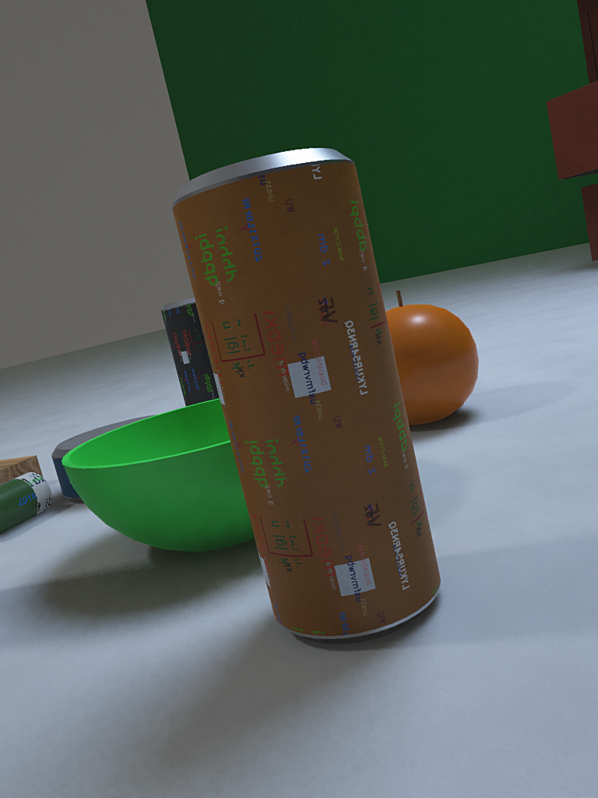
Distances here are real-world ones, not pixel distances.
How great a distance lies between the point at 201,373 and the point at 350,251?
0.437m

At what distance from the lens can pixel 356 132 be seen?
365.5 centimetres

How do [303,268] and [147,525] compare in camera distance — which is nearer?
[303,268]

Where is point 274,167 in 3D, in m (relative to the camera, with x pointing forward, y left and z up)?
(0.170, 0.006, 0.057)

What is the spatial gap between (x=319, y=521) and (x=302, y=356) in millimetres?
45

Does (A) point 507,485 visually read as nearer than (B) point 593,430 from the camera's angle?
Yes

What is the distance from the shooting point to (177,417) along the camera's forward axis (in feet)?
1.205

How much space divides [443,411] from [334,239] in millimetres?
247

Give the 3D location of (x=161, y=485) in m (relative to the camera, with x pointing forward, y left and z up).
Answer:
(0.254, 0.051, -0.032)

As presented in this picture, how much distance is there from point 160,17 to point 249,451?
5.588 metres

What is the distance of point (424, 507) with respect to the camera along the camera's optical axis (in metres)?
0.204

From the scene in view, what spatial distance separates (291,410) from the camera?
18.0cm

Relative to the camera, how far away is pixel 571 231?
9.197 feet

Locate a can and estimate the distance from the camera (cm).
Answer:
[310,392], 17.8 cm

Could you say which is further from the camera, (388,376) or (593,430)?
(593,430)

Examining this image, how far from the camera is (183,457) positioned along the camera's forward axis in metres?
0.250

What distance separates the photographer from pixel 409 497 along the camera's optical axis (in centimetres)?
19.4

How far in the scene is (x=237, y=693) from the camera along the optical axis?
0.602 ft
